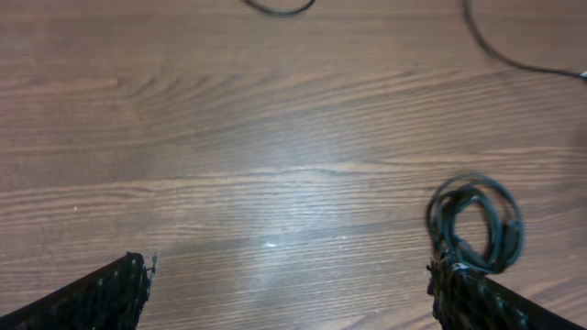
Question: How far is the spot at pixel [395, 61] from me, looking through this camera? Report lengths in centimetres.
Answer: 40.0

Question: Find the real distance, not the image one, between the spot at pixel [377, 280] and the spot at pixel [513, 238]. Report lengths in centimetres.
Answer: 16.9

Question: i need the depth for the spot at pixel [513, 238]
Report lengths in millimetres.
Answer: 338

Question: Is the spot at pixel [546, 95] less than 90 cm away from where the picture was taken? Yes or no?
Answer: yes

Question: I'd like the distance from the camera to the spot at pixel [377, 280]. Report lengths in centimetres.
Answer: 31.5

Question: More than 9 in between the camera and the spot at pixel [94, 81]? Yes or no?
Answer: yes

